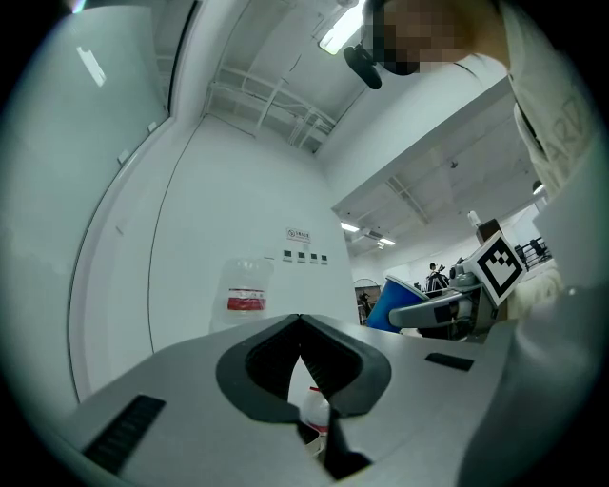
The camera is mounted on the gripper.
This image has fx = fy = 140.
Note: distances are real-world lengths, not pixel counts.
[request] distance from the spot at pixel (313,209) to the spot at pixel (373,255)?
[reply] 5.31 m or so.
[request] How far away from the viewer does the spot at pixel (313,209) sit?
[reply] About 1.66 m from the camera.
[request] Can you estimate how far the spot at pixel (370,115) is from the spot at pixel (271,181)?
[reply] I get 1.60 m.
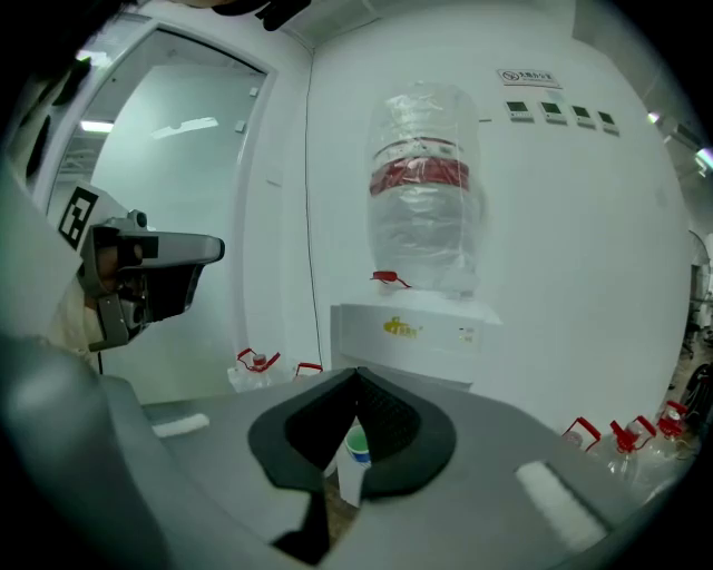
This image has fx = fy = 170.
[request] distance from the spot at pixel (464,314) to the spot at pixel (285,312)?
[reply] 0.92 m or so.
[request] How far away from the viewer does the spot at pixel (418,141) sit?
[reply] About 0.25 m from the camera.
[request] Can you estimate how far the spot at pixel (418,141) is from the spot at pixel (429,206)?
[reply] I get 0.14 m.
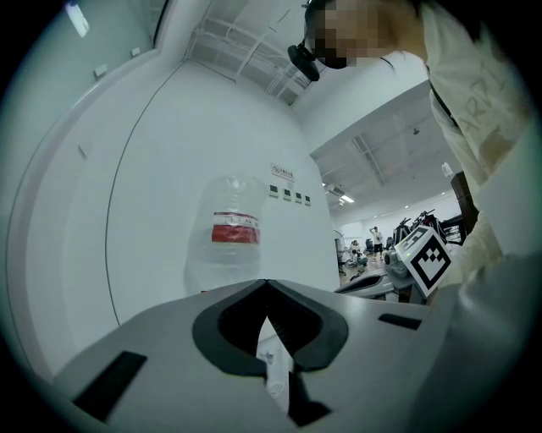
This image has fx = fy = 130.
[request] distance from the spot at pixel (297,260) to the spot at pixel (376,178)?
[reply] 5.47 m or so.
[request] How far away from the viewer does the spot at pixel (297,260) sit?
[reply] About 0.92 m from the camera.
[request] Can you estimate how far the spot at pixel (308,244) is from the spot at pixel (302,126)?
[reply] I get 1.83 m.
